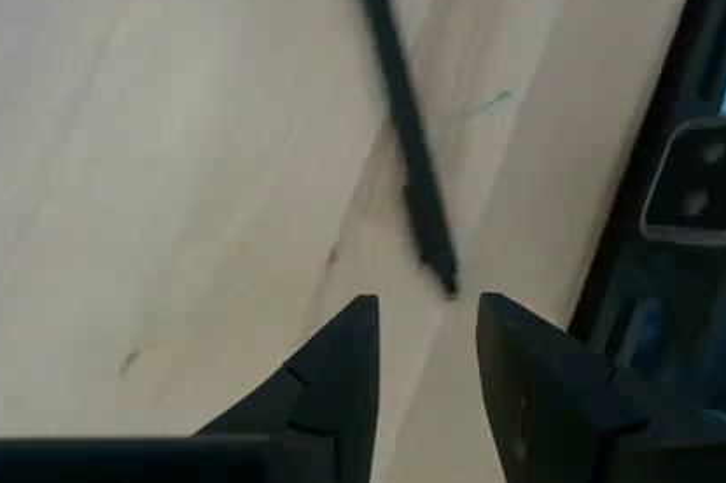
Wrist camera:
Up or down, going by the wrist camera, to point the end effector at the thin black pen at pixel [397, 98]?

Up

Depth of the thin black pen at pixel [397, 98] from the viewer (millimetres)? A rough figure will do.

About 200 mm

